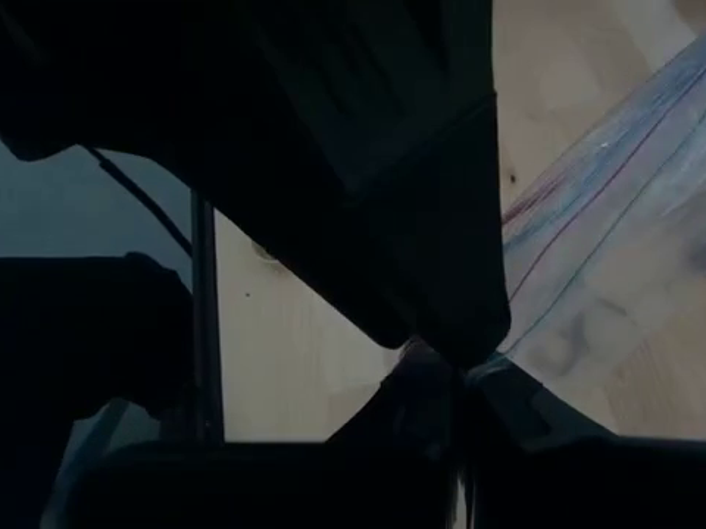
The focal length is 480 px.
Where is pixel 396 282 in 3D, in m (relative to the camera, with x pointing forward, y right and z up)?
(0.066, 0.006, -0.003)

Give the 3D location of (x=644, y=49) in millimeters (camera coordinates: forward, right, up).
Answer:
(369, 239, 177)

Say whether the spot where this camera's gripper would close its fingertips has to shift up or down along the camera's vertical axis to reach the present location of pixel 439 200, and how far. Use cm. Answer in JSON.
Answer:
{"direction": "up", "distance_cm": 2.8}

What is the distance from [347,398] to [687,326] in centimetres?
22.0

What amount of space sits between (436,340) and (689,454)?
0.04 meters

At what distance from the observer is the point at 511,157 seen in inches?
14.22

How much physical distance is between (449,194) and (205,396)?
0.33m

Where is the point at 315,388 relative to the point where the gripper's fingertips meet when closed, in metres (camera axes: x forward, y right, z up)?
(0.221, -0.045, -0.065)

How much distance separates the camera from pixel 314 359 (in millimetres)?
337

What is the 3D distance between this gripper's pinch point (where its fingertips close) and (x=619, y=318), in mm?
142

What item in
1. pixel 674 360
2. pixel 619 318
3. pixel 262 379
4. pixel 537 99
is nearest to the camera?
pixel 619 318

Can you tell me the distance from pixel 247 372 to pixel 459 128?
1.028 ft

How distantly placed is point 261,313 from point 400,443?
316 mm

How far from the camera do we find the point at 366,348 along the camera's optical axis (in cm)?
33.0

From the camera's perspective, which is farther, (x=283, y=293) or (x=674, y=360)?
(x=283, y=293)

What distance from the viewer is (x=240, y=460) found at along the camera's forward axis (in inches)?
1.44

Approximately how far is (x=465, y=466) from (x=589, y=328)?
15.4cm

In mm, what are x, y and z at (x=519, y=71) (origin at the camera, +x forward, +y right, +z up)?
(393, 142, 164)

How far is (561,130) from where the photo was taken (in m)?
0.36

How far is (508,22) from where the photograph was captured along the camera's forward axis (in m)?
0.42

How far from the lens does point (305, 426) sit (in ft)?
1.05

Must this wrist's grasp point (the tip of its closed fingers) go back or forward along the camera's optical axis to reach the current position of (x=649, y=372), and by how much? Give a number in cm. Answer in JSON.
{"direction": "forward", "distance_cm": 16.4}

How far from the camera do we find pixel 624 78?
0.36 metres

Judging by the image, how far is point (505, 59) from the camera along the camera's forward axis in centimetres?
40.3

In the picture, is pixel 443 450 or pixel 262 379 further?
pixel 262 379

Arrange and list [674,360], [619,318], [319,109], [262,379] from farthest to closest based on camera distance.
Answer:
1. [262,379]
2. [674,360]
3. [619,318]
4. [319,109]

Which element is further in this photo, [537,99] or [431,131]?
[537,99]
